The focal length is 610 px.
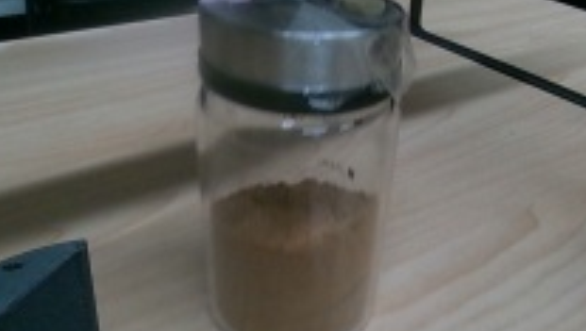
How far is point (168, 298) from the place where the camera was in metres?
0.184

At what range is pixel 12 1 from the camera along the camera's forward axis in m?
1.603

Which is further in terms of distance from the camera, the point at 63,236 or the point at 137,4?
the point at 137,4

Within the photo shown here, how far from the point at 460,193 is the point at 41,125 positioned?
18.3cm

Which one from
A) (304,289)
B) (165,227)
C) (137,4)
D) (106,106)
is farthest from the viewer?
(137,4)

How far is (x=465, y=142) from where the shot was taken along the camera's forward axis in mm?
292

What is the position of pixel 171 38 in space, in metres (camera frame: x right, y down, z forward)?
(-0.073, -0.076, 0.387)

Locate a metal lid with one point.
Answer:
(301, 38)

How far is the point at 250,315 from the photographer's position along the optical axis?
16.3 cm

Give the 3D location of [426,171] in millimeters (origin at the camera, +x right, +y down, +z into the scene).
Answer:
(58, 3, 265)

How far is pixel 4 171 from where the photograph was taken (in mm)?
244

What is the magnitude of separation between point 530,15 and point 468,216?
0.316m

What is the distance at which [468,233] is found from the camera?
224 millimetres

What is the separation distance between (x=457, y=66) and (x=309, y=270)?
0.878 ft

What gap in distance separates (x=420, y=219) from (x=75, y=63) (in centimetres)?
21.2

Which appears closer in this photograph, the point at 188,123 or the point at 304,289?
the point at 304,289

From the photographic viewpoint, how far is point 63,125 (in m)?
0.280

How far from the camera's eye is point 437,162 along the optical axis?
0.273m
